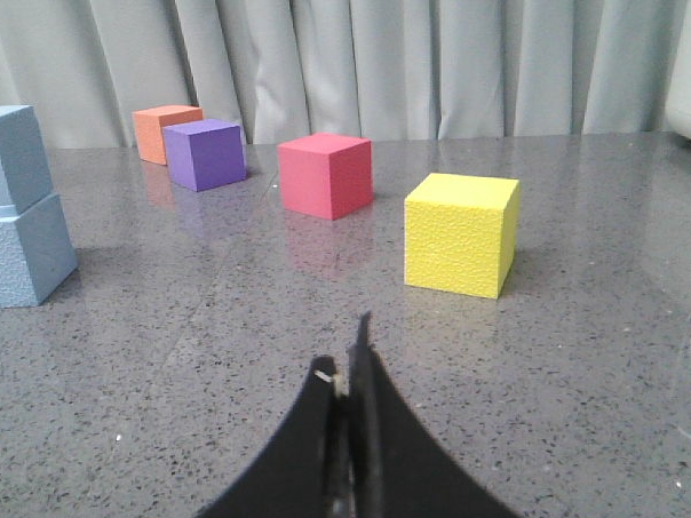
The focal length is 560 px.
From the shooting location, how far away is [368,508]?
0.072 meters

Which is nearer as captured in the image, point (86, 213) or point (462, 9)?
point (86, 213)

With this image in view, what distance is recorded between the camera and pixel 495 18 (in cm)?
69.3

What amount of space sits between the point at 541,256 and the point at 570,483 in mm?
211

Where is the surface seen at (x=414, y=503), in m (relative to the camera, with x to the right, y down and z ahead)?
(0.008, 0.028, 0.066)

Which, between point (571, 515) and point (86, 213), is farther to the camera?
point (86, 213)

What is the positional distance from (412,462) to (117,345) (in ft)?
0.912

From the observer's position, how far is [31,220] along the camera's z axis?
0.358 metres

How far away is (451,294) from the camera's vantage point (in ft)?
1.171

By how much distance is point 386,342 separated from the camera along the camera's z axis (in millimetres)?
310

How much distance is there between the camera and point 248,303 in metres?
0.356

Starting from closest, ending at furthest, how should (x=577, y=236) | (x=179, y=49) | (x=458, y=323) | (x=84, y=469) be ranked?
1. (x=84, y=469)
2. (x=458, y=323)
3. (x=577, y=236)
4. (x=179, y=49)

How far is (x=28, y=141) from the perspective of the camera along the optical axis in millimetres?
364

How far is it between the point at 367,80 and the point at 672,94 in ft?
1.160

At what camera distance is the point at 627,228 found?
0.447 meters

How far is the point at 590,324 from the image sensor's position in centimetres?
32.0

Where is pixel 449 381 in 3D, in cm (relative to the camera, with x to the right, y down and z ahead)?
(5.0, 5.9, 27.7)

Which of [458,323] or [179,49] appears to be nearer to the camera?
[458,323]

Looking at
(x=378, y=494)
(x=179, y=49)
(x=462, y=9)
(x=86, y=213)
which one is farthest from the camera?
(x=179, y=49)

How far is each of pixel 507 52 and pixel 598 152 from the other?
0.580 ft

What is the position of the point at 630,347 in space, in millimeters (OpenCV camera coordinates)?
(148, 45, 298)

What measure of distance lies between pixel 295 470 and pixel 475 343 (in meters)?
0.245

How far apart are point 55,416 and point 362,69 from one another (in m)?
0.578
